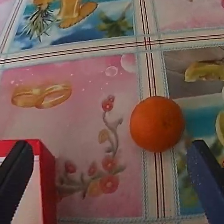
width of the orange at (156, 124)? Around 33 millimeters
